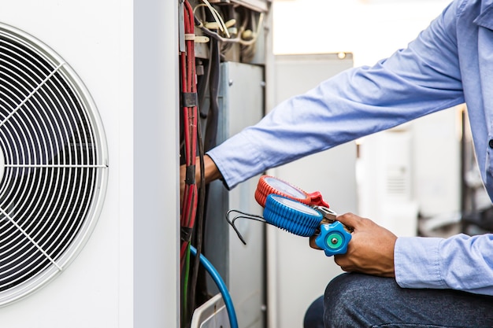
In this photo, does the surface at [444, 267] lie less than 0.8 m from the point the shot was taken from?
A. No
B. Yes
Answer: A. No
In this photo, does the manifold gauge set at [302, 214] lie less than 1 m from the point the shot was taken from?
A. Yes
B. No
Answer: B. No
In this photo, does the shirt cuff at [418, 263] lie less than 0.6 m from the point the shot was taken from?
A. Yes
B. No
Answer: B. No
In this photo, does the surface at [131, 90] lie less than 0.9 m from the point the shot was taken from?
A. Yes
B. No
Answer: B. No
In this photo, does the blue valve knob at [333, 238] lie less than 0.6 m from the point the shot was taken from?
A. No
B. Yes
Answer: A. No
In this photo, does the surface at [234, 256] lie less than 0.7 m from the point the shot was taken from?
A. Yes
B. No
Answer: B. No
